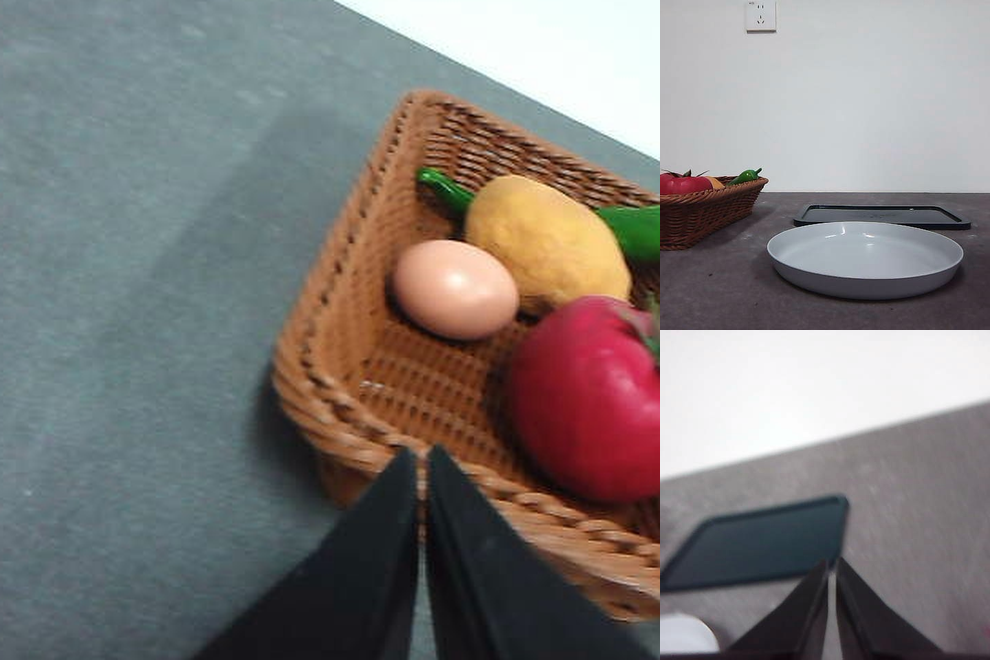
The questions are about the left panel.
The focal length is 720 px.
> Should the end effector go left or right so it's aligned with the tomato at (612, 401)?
right
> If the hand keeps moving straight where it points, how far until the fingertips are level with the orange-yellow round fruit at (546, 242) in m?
0.226
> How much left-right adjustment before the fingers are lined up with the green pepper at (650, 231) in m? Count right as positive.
+0.124
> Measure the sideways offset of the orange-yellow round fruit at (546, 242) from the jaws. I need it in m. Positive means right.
+0.058
